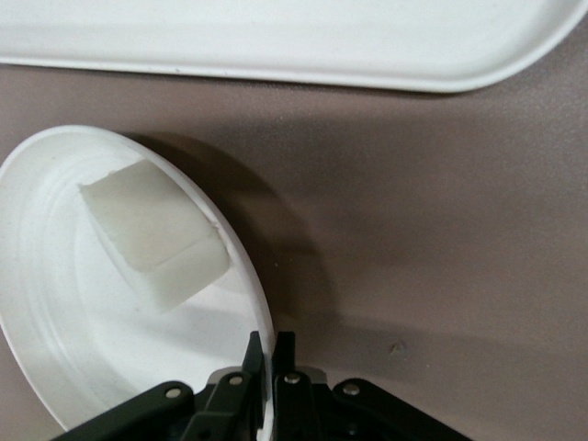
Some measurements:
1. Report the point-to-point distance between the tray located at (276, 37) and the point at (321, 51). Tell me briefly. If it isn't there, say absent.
Just about 0.8 inches.
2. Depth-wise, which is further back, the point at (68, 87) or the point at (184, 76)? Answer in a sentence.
The point at (68, 87) is more distant.
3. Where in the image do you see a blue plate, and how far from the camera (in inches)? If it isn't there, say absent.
absent
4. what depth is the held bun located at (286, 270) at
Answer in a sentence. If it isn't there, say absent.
absent
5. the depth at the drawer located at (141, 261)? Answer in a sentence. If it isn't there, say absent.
absent
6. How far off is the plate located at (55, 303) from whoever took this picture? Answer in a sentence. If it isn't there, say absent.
The depth is 9.1 inches.
